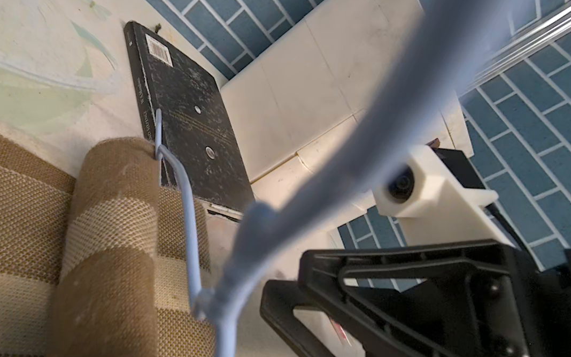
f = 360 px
The spot at pixel (96, 27) and the white barcode label located at (160, 49) differ in depth, and the closer of them is the spot at pixel (96, 27).
The spot at pixel (208, 158) and the spot at pixel (425, 203) differ in depth, and the closer of them is the spot at pixel (425, 203).
The black book located at (187, 106) and the spot at pixel (216, 92) differ in depth, and the closer of them is the black book located at (187, 106).
The spot at pixel (303, 98) and the spot at pixel (244, 192) differ in depth, and the closer of them is the spot at pixel (244, 192).
The camera is separated from the spot at pixel (196, 45) by 0.60 meters.
